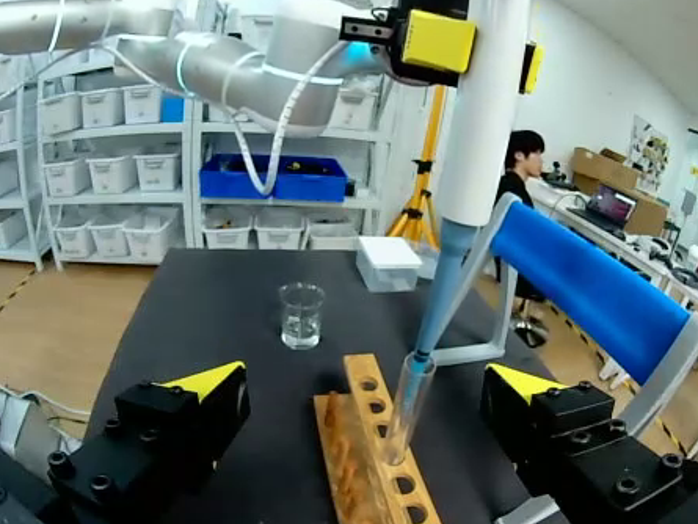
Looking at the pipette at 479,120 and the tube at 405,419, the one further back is the tube.
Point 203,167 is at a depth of 1.82 meters.
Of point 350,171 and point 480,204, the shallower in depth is point 480,204.
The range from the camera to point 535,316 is 2.01 meters.
